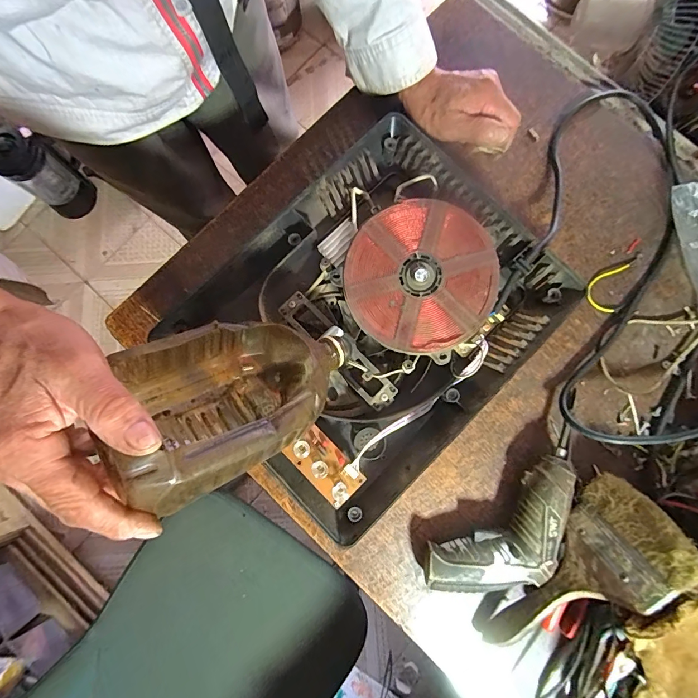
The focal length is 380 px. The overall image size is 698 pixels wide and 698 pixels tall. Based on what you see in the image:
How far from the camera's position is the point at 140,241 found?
131.9 cm

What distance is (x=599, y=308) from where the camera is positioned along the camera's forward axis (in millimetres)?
431

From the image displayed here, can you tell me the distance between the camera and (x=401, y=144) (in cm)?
40.7

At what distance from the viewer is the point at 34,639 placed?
1.00 metres

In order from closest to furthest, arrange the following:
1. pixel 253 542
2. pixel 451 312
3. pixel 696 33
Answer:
pixel 451 312 < pixel 253 542 < pixel 696 33

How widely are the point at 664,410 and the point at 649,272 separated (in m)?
0.16

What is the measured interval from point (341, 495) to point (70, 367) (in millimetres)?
240

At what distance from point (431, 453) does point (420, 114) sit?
36.2 centimetres

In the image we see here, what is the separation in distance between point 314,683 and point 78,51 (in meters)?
1.00

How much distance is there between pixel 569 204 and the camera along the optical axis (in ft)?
1.46

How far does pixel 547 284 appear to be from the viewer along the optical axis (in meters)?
0.40

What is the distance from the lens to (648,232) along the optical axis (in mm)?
442

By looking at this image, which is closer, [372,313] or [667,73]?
[372,313]

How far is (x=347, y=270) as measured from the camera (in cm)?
38.3

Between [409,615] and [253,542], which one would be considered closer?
[409,615]

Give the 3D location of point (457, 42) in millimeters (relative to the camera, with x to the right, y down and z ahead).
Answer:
(138, -391, 475)

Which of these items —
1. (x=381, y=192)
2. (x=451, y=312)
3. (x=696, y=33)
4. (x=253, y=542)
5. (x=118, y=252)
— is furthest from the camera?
(x=118, y=252)

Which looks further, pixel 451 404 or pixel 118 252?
pixel 118 252

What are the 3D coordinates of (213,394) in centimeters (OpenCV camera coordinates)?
(-11.5, 3.8, 32.9)

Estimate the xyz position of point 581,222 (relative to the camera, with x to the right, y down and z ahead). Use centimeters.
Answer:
(27.3, -14.9, 44.4)

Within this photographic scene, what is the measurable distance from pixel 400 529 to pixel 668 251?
438mm

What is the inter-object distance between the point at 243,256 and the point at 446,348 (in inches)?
8.84

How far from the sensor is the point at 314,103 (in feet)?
4.62
